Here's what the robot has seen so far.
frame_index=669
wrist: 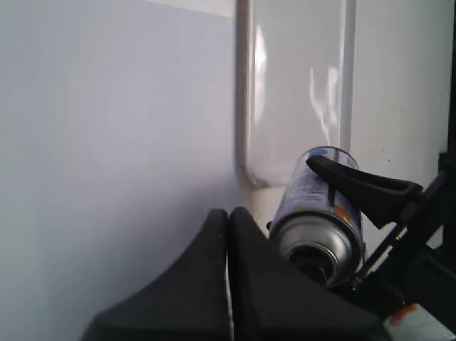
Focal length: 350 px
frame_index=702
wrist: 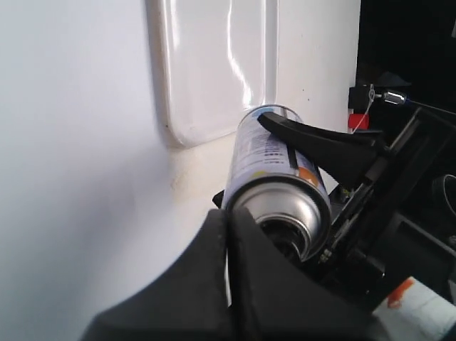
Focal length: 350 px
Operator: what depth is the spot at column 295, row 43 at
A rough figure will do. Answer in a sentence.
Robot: The distance from the camera to the spot at column 295, row 43 is 19 inches.
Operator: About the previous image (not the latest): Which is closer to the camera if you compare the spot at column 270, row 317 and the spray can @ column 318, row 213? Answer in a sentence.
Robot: In the comparison between the spot at column 270, row 317 and the spray can @ column 318, row 213, the closer to the camera is the spot at column 270, row 317.
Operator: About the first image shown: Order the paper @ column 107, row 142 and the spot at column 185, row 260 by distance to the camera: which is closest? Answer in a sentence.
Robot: Depth-wise, of the paper @ column 107, row 142 and the spot at column 185, row 260, the nearer is the spot at column 185, row 260.
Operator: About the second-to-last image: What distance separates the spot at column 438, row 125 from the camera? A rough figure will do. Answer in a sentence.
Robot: Looking through the camera, the spot at column 438, row 125 is about 27 inches away.
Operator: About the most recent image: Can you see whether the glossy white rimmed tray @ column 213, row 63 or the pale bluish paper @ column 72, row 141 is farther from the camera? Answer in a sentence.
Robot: When the glossy white rimmed tray @ column 213, row 63 and the pale bluish paper @ column 72, row 141 are compared by camera distance, the farther is the glossy white rimmed tray.
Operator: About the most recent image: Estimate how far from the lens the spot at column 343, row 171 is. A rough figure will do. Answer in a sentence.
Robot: The z-distance from the camera to the spot at column 343, row 171 is 8 inches.
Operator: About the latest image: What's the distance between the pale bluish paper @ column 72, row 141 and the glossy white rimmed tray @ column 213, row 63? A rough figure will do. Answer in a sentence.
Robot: The glossy white rimmed tray @ column 213, row 63 lies at a distance from the pale bluish paper @ column 72, row 141 of about 6 inches.
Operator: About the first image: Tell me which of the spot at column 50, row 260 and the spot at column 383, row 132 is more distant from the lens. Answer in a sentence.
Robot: Between the spot at column 50, row 260 and the spot at column 383, row 132, the object deeper in the scene is the spot at column 383, row 132.
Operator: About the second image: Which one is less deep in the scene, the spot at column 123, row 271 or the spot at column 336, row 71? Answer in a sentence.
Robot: In the depth comparison of the spot at column 123, row 271 and the spot at column 336, row 71, the closer one is the spot at column 123, row 271.
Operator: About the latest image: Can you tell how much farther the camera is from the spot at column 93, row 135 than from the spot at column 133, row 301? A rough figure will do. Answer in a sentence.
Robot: Taking the spot at column 133, row 301 as the reference, the spot at column 93, row 135 is farther away by 7 inches.
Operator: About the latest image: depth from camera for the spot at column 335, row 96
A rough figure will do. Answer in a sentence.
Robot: From where the picture was taken, the spot at column 335, row 96 is about 26 inches away.
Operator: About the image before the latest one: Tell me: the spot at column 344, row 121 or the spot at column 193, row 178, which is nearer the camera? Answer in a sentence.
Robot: Comparing the spot at column 344, row 121 and the spot at column 193, row 178, the smaller distance from the camera belongs to the spot at column 193, row 178.
